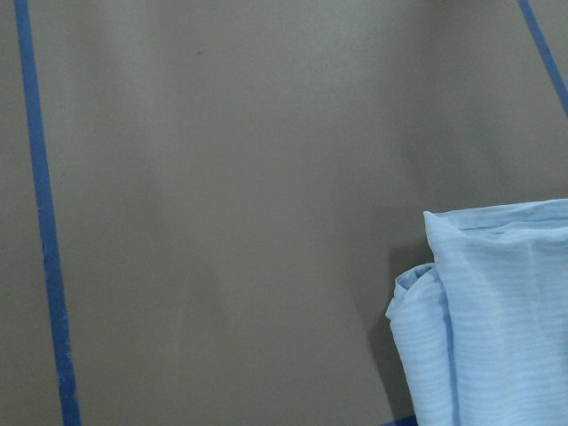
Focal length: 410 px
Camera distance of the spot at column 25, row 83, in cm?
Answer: The spot at column 25, row 83 sits about 29 centimetres away.
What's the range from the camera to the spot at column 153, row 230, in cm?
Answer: The depth is 27 centimetres.
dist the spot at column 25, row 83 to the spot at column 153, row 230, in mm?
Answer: Approximately 142 millimetres.
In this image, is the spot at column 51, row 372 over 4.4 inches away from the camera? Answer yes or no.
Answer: yes
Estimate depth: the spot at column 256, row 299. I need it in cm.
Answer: It's roughly 27 centimetres from the lens.
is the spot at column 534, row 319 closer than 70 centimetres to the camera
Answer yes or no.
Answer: yes
